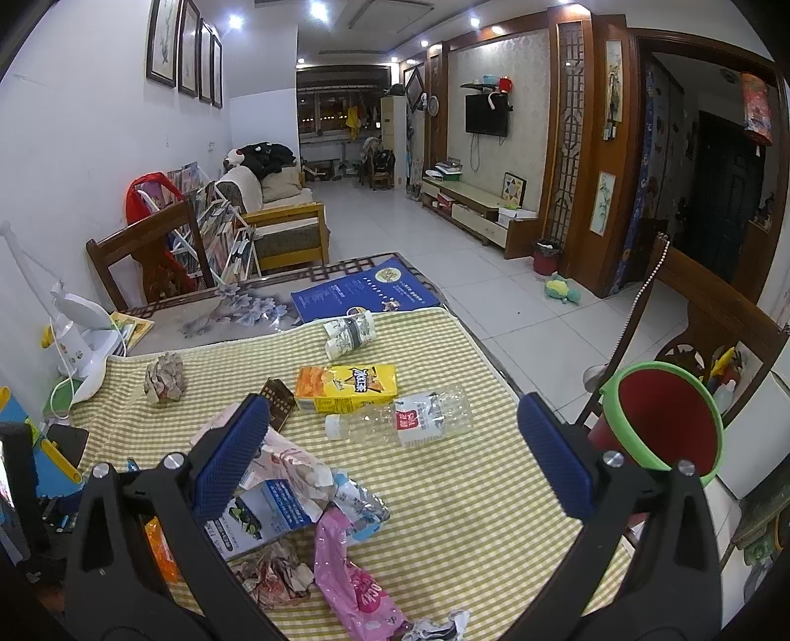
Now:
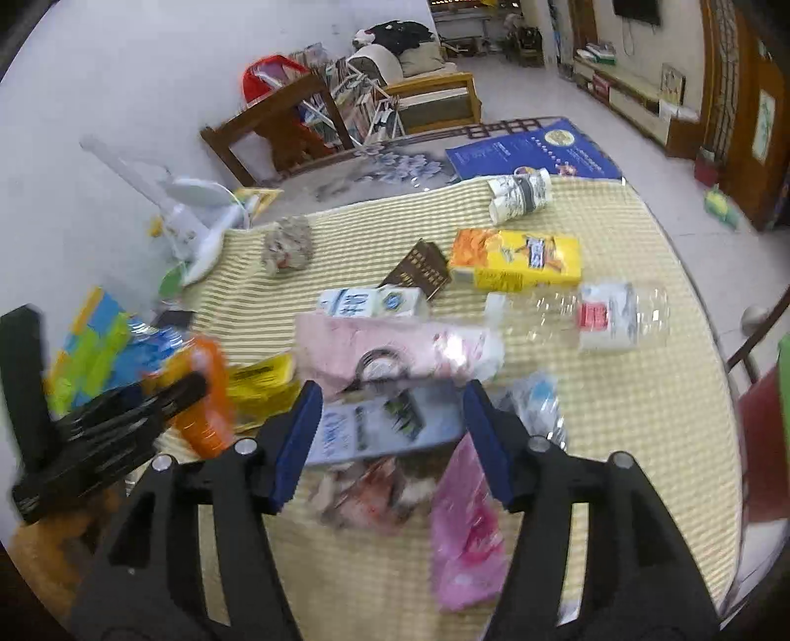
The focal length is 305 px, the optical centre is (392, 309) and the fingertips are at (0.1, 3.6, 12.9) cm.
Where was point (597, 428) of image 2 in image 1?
[430, 497]
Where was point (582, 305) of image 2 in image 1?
[396, 414]
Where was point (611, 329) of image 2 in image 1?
[421, 427]
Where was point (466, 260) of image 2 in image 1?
[307, 392]
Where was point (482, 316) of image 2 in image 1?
[324, 433]
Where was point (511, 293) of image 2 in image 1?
[345, 413]
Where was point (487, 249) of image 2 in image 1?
[322, 382]
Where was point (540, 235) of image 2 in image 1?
[364, 367]
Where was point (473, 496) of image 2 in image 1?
[344, 562]
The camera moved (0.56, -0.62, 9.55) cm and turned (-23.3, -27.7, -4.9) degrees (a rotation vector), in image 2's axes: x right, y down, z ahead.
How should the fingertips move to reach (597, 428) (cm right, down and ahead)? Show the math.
Same point in image 1: (430, 497)
Lens distortion: too large to triangulate
Depth ≈ 19.4 cm
Right of the camera ≈ 16.8 cm
Down from the camera ≈ 9.8 cm
Offset = (right, down, depth) - fingertips = (16.8, 9.8, 19.4) - (0.1, 3.6, 12.9) = (16.7, 6.2, 6.5) cm
Between the fingers? no
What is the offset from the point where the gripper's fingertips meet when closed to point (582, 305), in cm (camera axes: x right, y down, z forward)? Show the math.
Same point in image 1: (396, 414)
Lens distortion: too large to triangulate
Depth ≈ 20.7 cm
Right of the camera ≈ 15.0 cm
Down from the camera ≈ -0.3 cm
Offset = (right, down, depth) - fingertips = (15.0, -0.3, 20.7) - (0.1, 3.6, 12.9) = (14.9, -3.9, 7.8) cm
Between the fingers? no
